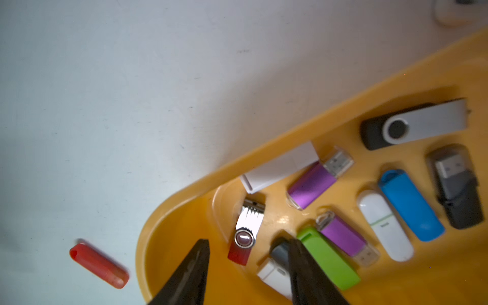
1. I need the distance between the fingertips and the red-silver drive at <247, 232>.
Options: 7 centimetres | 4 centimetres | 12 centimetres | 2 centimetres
4 centimetres
